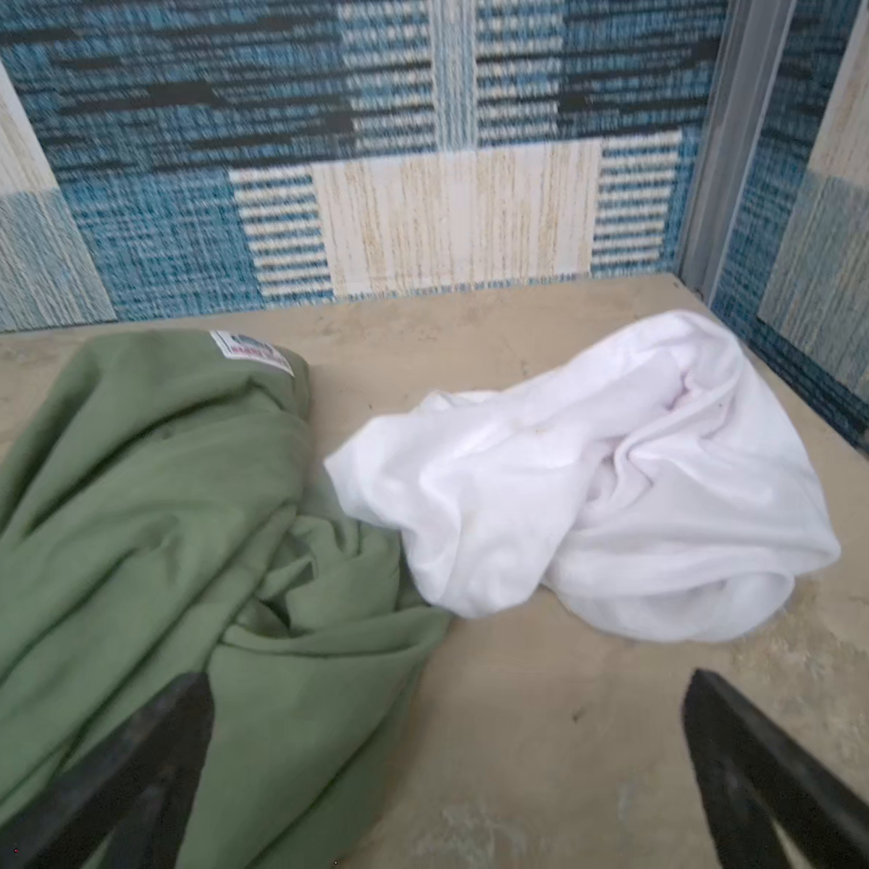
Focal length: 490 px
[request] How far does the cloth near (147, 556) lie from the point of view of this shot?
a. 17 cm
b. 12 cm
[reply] a. 17 cm
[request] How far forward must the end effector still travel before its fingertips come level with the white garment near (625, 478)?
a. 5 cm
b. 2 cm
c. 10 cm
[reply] c. 10 cm
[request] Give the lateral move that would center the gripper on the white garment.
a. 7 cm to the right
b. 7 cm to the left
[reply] a. 7 cm to the right
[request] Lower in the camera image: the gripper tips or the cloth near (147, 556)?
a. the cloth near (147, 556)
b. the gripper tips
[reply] b. the gripper tips
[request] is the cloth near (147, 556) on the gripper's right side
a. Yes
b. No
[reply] b. No
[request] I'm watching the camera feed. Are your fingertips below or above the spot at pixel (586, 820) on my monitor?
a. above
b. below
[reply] a. above
